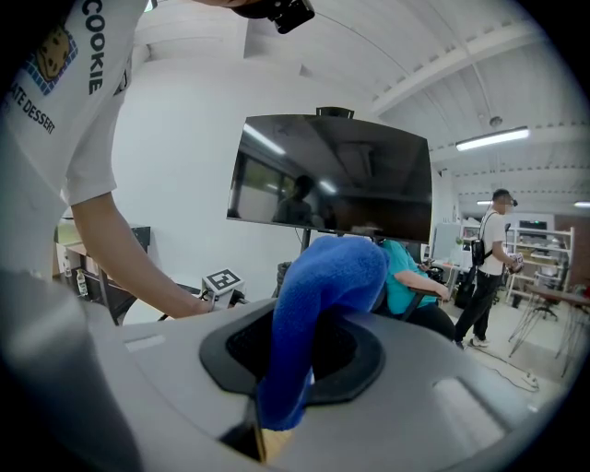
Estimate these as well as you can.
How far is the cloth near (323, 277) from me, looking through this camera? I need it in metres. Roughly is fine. around 0.07 metres
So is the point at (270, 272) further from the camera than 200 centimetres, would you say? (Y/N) N
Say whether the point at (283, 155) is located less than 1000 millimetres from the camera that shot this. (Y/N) Y
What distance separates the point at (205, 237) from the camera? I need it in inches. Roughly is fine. around 41 inches
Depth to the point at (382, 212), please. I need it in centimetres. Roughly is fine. around 67 centimetres
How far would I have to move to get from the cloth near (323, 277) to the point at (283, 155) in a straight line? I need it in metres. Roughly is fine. around 0.80 metres
